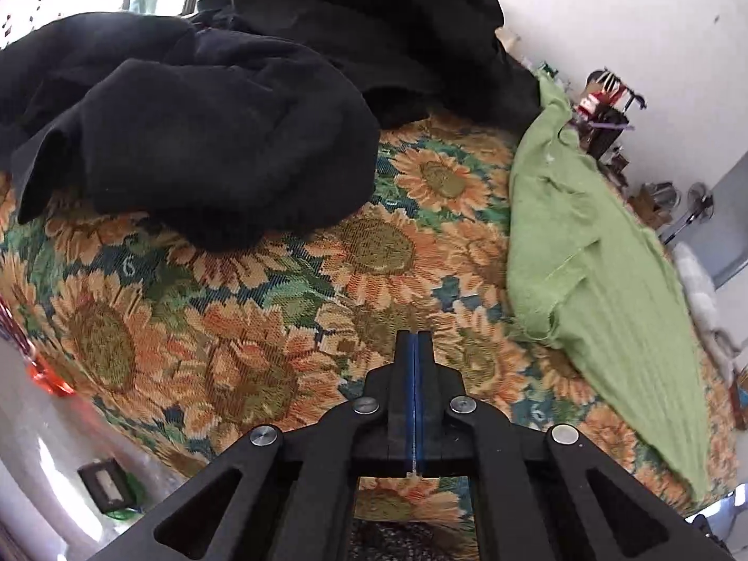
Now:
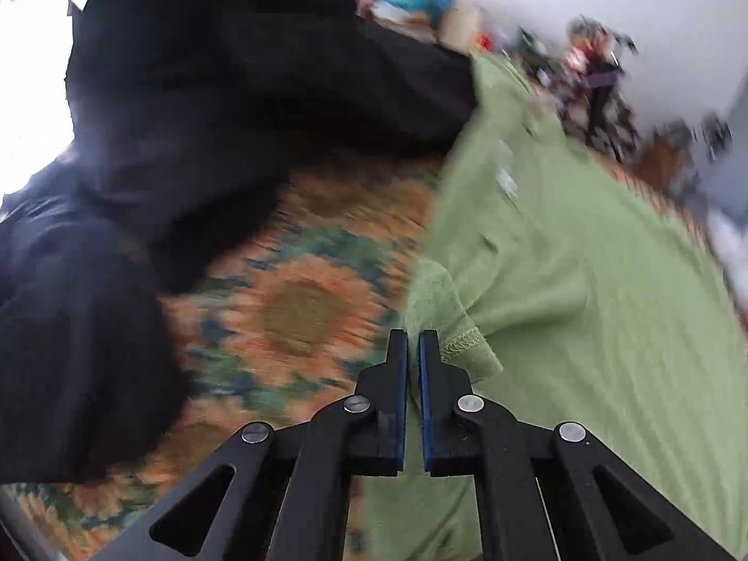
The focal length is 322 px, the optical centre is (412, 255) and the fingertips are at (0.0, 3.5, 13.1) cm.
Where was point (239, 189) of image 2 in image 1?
[413, 92]
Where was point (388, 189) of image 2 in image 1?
[481, 138]
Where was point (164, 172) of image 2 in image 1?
[355, 58]
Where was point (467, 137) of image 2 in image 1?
[537, 125]
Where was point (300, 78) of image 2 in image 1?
[468, 46]
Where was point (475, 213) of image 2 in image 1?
[535, 167]
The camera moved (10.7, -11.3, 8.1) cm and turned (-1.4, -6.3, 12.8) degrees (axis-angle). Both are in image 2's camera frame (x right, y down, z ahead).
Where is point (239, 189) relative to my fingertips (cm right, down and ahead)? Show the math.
Same point in image 1: (413, 92)
Lens distortion: too large to triangulate
Depth ≈ 17.7 cm
Right of the camera ≈ -10.8 cm
Down from the camera ≈ -4.2 cm
From the fingertips = (right, down, depth) - fingertips = (-10.8, -4.2, 17.7) - (0.0, 3.5, 13.1) = (-10.8, -7.7, 4.6) cm
Would closing now pinch that exact spot? no
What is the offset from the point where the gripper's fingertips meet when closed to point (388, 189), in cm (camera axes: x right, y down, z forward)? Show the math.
Same point in image 1: (481, 138)
Lens distortion: small
Corrected for the turn = (481, 138) rotated by (1.4, 6.3, -12.8) degrees = (490, 109)
Shift in x = 490 - 388 = 102 px
Pixels from centre = 490 - 412 = 78 px
Depth = (focal length * move right - pixels from centre * move ahead) / shift = (322 * 10.7 - 78 * 8.1) / 102 = (3445.4 - 631.8) / 102 = 2813.6 / 102 = 27.6 cm
Right of the camera = (x - centre x) * depth / focal length = (388 - 412) * 27.6 / 322 = -2.1 cm
Down from the camera = (y - centre y) * depth / focal length = (189 - 255) * 27.6 / 322 = -5.7 cm
From the fingertips = (right, down, depth) - fingertips = (-2.1, -5.7, 27.6) - (0.0, 3.5, 13.1) = (-2.1, -9.2, 14.5) cm
Would closing now pinch that exact spot? no
